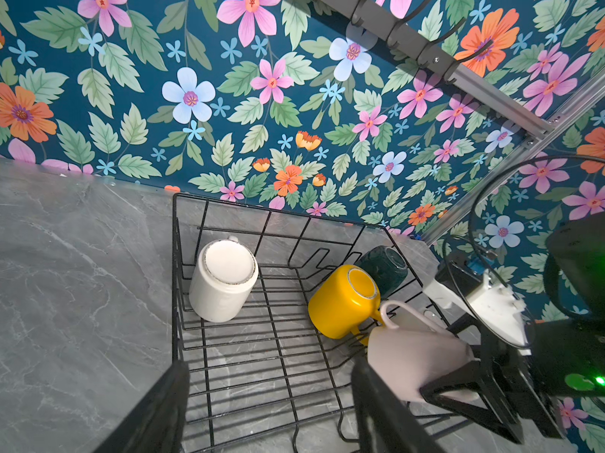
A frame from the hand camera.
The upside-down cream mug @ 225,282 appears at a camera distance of 0.305 metres.
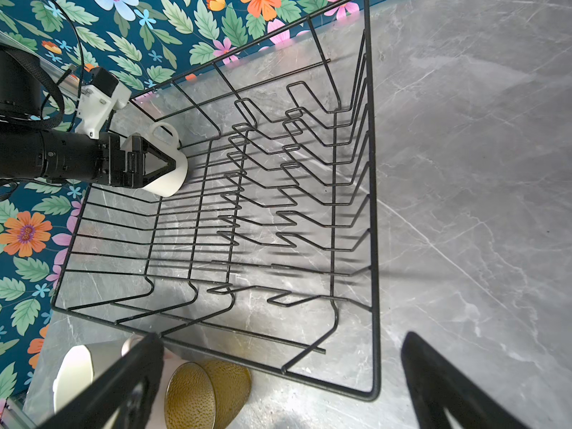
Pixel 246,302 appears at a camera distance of 0.335 metres.
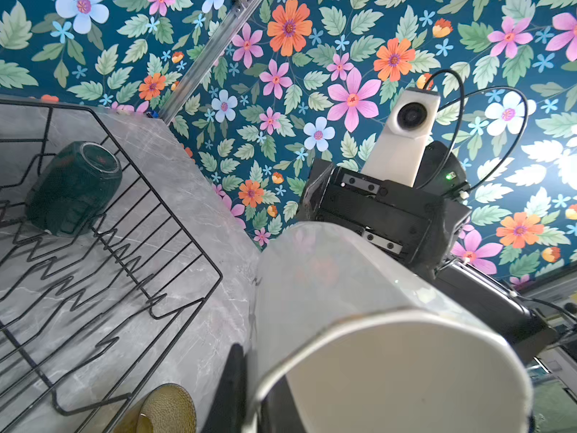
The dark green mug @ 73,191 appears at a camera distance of 0.264 metres.
